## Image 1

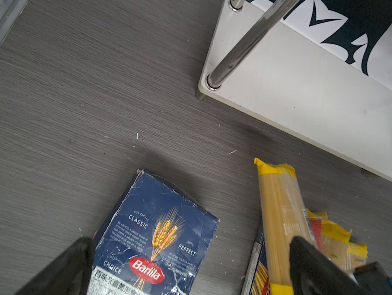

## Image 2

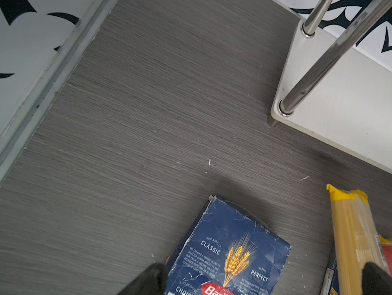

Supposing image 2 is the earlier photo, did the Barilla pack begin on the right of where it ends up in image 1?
Yes.
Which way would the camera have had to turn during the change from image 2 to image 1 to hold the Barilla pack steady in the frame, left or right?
Left.
